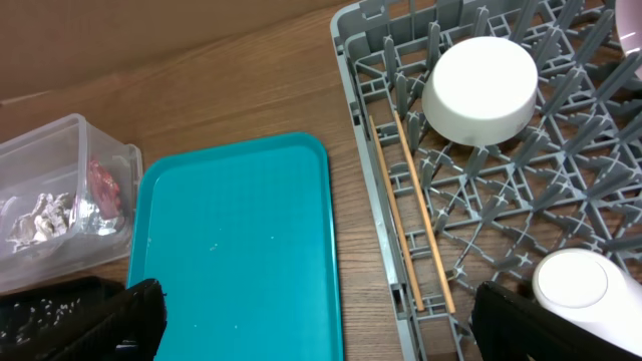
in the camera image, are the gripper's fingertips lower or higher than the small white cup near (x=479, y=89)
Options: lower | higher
lower
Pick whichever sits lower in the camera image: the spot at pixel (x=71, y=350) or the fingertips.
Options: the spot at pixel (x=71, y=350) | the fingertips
the spot at pixel (x=71, y=350)
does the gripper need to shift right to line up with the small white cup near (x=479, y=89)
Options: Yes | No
Yes
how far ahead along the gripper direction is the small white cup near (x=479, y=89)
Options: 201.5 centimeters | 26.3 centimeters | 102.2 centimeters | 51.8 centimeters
26.3 centimeters
